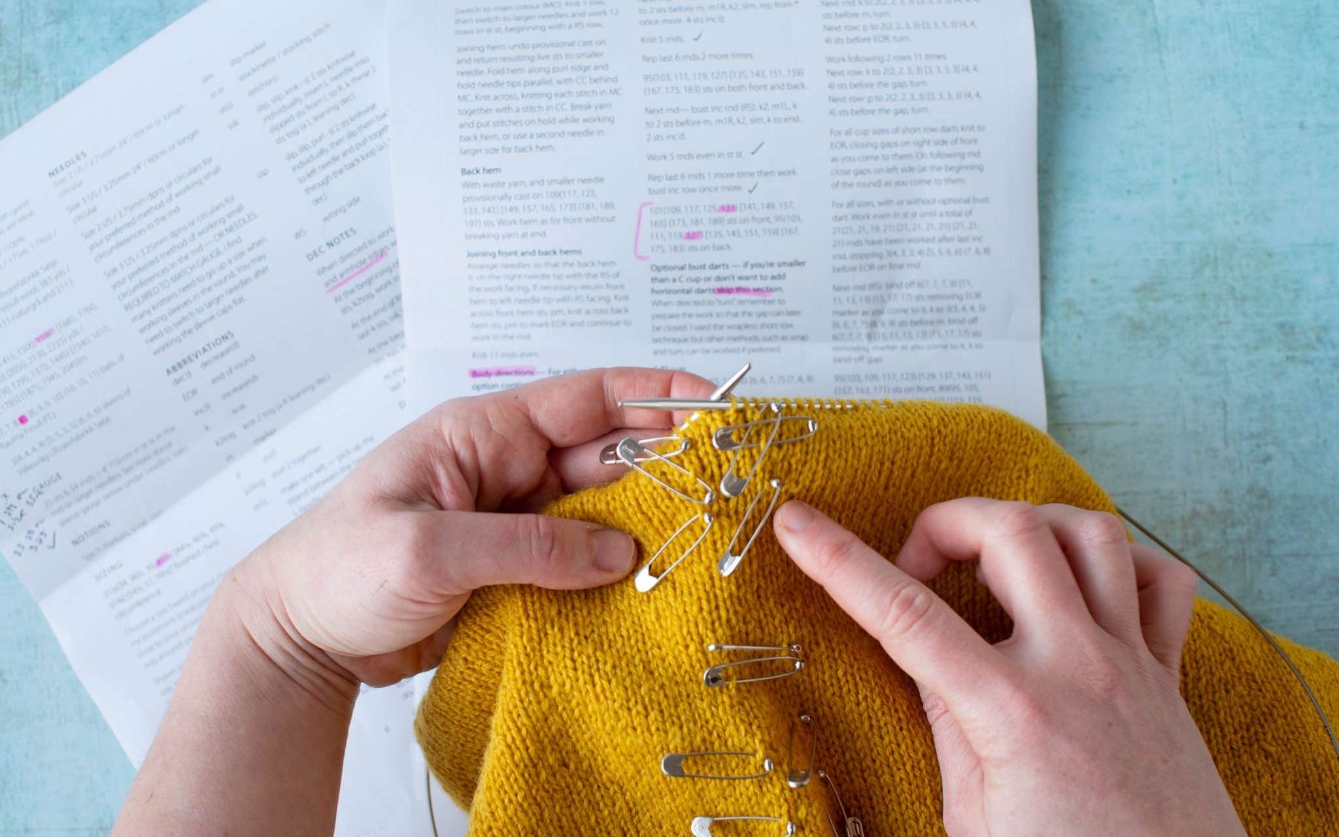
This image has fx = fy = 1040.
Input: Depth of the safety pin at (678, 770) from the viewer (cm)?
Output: 34.1 centimeters
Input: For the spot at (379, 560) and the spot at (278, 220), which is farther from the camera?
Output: the spot at (278, 220)
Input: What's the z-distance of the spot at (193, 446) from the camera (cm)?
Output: 47.9 centimeters
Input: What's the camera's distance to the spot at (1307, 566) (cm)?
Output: 45.4 centimeters
